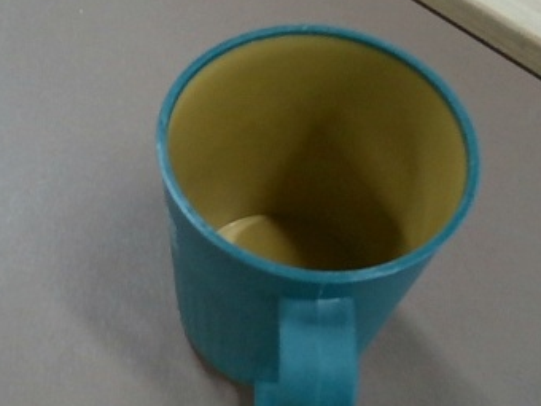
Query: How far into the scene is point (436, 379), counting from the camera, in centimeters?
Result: 23
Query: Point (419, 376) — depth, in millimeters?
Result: 226
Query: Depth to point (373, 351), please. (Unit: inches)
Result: 9
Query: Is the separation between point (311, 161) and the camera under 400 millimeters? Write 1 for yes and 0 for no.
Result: 1
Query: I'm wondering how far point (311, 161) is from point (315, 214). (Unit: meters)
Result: 0.03
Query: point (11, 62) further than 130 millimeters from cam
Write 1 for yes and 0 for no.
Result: 1
